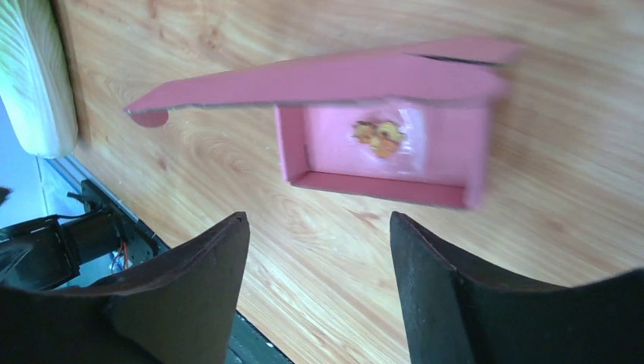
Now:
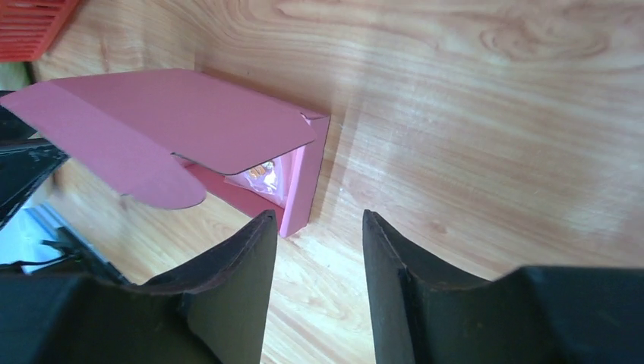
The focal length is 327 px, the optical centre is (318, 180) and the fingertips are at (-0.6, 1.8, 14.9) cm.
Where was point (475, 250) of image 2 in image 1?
[603, 256]
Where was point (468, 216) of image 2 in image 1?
[601, 219]
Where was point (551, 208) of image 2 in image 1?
out of view
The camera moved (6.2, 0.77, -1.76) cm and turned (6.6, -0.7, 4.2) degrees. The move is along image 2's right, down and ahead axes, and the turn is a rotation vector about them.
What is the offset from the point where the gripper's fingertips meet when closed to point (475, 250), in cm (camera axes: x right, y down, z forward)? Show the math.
Match in image 1: (603, 256)
Lens distortion: small
With the camera's turn undone = (603, 256) rotated by (-6.6, 0.7, -4.2) degrees = (626, 276)
Shift in x = 626 − 475 = 151 px
Pixels from centre = 626 − 318 = 308 px
Depth = (focal length × move right − pixels from centre × move ahead) ÷ shift = (327 × 6.2 − 308 × (-1.76)) ÷ 151 = (2027.4 − (-542.08)) ÷ 151 = 2569.48 ÷ 151 = 17.0 cm
Right of the camera = (x − centre x) × depth ÷ focal length = (475 − 318) × 17.0 ÷ 327 = 8.2 cm
Down from the camera = (y − centre y) × depth ÷ focal length = (250 − 180) × 17.0 ÷ 327 = 3.6 cm
From the fingertips = (right, down, depth) − fingertips = (8.2, 3.6, 17.0) − (-0.6, 1.8, 14.9) = (8.8, 1.8, 2.1) cm
Between the fingers? no
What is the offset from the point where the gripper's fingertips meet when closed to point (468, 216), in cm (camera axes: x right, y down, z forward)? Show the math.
Match in image 1: (601, 219)
Lens distortion: small
With the camera's turn undone = (601, 219) rotated by (-6.6, 0.7, -4.2) degrees = (617, 237)
Shift in x = 617 − 468 = 149 px
Pixels from centre = 617 − 318 = 299 px
Depth = (focal length × move right − pixels from centre × move ahead) ÷ shift = (327 × 6.2 − 299 × (-1.76)) ÷ 149 = (2027.4 − (-526.24)) ÷ 149 = 2553.64 ÷ 149 = 17.1 cm
Right of the camera = (x − centre x) × depth ÷ focal length = (468 − 318) × 17.1 ÷ 327 = 7.8 cm
Down from the camera = (y − centre y) × depth ÷ focal length = (216 − 180) × 17.1 ÷ 327 = 1.9 cm
From the fingertips = (right, down, depth) − fingertips = (7.8, 1.9, 17.1) − (-0.6, 1.8, 14.9) = (8.4, 0.1, 2.2) cm
Between the fingers? no
